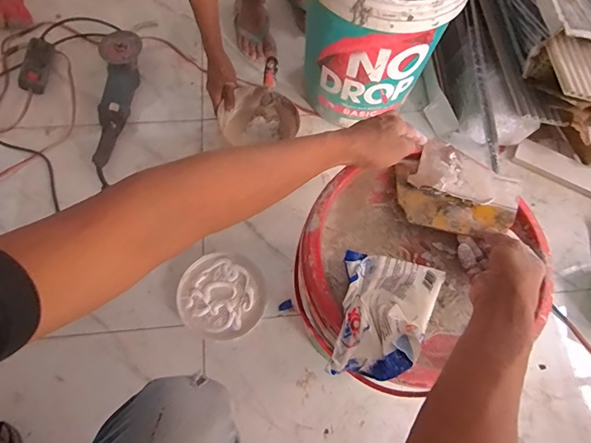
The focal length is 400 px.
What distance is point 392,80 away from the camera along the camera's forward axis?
0.836m

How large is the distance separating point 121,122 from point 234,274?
45.7cm

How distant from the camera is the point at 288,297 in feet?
2.683

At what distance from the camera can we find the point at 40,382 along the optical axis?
0.730 m

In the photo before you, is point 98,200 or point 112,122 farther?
point 112,122

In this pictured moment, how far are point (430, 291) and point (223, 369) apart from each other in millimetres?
470

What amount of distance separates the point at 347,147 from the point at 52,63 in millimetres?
894

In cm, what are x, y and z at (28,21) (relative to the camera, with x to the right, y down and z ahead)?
(-69.3, -51.9, 102.8)

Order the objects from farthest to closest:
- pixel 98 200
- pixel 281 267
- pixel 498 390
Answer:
pixel 281 267, pixel 498 390, pixel 98 200

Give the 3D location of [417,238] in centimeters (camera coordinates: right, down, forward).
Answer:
(15.6, 2.2, 50.7)

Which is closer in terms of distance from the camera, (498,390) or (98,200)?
(98,200)

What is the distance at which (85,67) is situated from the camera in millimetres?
1009

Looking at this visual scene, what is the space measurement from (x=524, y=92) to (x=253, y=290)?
763 millimetres

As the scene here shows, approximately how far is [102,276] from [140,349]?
1.913 feet

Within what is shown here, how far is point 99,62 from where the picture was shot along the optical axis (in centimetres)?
102.8

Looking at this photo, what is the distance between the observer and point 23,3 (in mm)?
1038

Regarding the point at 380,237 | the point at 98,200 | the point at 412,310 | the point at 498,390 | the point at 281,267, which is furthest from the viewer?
the point at 281,267

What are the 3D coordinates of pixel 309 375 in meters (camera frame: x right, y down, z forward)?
(0.028, 0.298, 0.766)

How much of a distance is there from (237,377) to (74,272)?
568 millimetres

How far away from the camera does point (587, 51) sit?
86.1 centimetres

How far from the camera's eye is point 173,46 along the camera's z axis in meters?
1.053

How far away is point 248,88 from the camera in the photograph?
93.3 centimetres

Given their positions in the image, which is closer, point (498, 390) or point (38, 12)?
point (498, 390)
